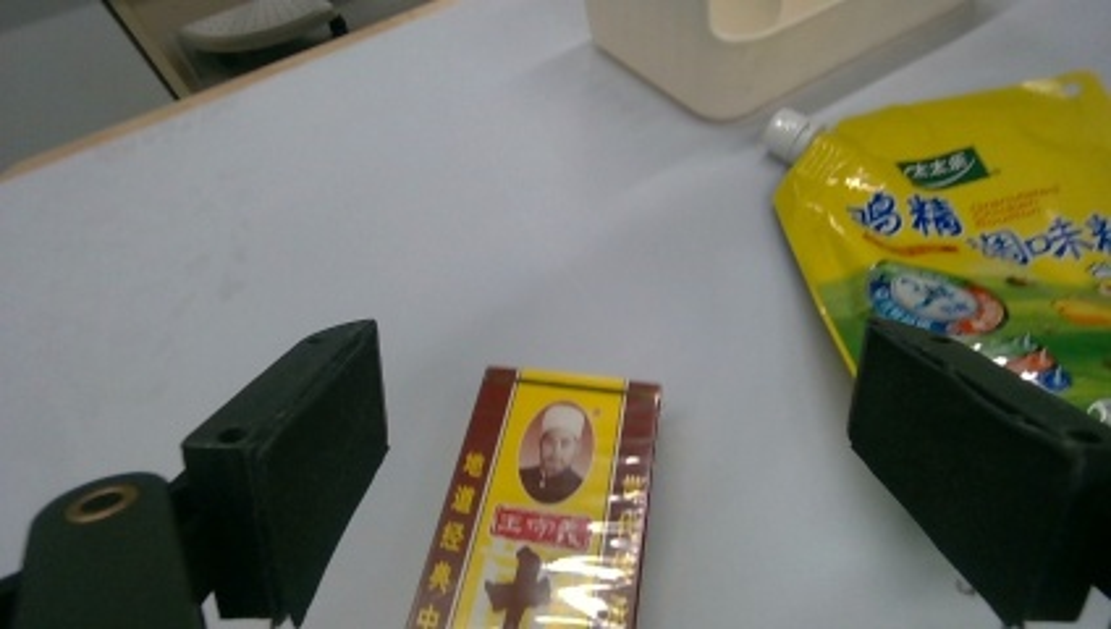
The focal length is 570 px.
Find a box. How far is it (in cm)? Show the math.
Position in the image: (551, 504)
Edges: (447, 495), (645, 517)
Size in pixels = sqrt((645 - 447)^2 + (517 - 495)^2) = 199 px
Physical size: about 5.7 cm
Distance = focal length * physical size / size in pixels = 570 * 5.7 / 199 = 16.3 cm
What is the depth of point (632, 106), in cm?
31.0
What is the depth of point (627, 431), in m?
0.17
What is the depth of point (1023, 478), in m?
0.06
